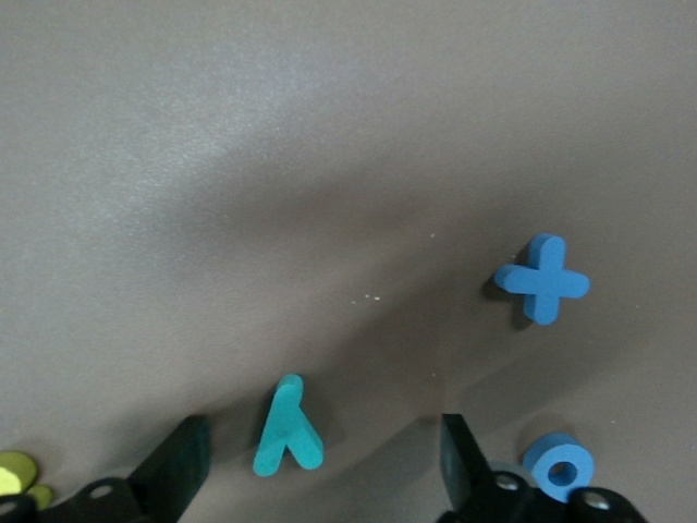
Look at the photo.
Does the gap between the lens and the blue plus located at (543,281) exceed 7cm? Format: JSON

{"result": true}

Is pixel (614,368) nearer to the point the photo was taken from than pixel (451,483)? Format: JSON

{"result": false}

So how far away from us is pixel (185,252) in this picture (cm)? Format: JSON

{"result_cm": 13.1}

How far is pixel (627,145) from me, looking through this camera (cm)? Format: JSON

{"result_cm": 14.1}

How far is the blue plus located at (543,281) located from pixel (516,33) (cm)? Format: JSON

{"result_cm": 7.9}

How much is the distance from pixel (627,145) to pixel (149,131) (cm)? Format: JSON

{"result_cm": 15.3}

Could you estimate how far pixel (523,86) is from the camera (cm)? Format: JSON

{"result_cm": 13.3}

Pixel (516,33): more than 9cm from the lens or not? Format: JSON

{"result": true}

